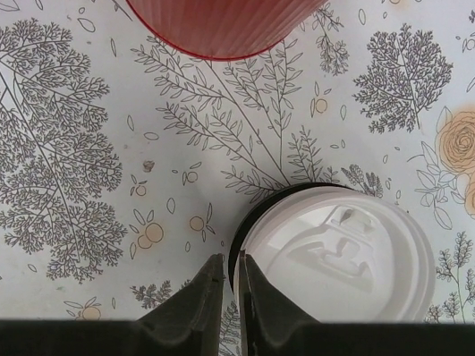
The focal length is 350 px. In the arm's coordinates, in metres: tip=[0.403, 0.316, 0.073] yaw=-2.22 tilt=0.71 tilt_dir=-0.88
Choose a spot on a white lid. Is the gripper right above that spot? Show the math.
White lid: pixel (342, 250)
Going straight down, the gripper lands at: (213, 232)
Offset right in the image ≈ 0.064 m
Offset up in the image ≈ -0.004 m
Image right, in the arm's axes = (cos(yaw), sin(yaw)) = (cos(-2.22), sin(-2.22)) = (-0.605, -0.797)
Image up, in the arm's axes = (-sin(yaw), cos(yaw)) = (0.797, -0.605)
Move = offset right × image right + offset up × image up = 0.064 × (-0.605, -0.797) + (-0.004) × (0.797, -0.605) = (-0.042, -0.049) m
Target = tip + move = (0.403, 0.316) + (-0.042, -0.049) = (0.361, 0.267) m
Distance to move = √((-0.042)² + (-0.049)²) = 0.065 m
Lined up (within 0.02 m)? 0.065 ≥ 0.02, so no
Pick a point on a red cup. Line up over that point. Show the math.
Red cup: pixel (208, 29)
Going straight down, the gripper lands at: (213, 232)
Offset right in the image ≈ -0.007 m
Offset up in the image ≈ 0.094 m
Image right, in the arm's axes = (cos(yaw), sin(yaw)) = (cos(-2.22), sin(-2.22)) = (-0.605, -0.797)
Image up, in the arm's axes = (-sin(yaw), cos(yaw)) = (0.797, -0.605)
Move = offset right × image right + offset up × image up = -0.007 × (-0.605, -0.797) + 0.094 × (0.797, -0.605) = (0.079, -0.051) m
Target = tip + move = (0.403, 0.316) + (0.079, -0.051) = (0.482, 0.265) m
Distance to move = √(0.079² + (-0.051)²) = 0.094 m
Already lined up (within 0.02 m)? 0.094 ≥ 0.02, so no
